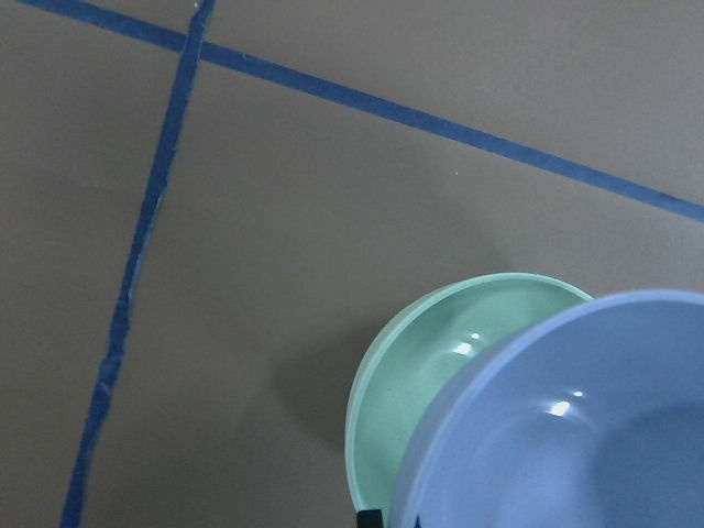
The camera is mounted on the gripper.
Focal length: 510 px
> How much more remote from the camera is the green bowl at (429, 375) than the blue bowl at (594, 429)? Tell me briefly.
Approximately 3.0 inches.
> So how far away from us is point (596, 388) in this picture? Tell me briefly.
7.7 inches or so.
> Tell me the distance between point (178, 492) and point (210, 389). Tell me briefly.
Somewhere around 2.3 inches.
> closer to camera: point (640, 162) or point (57, 361)? Tell me briefly.
Point (57, 361).
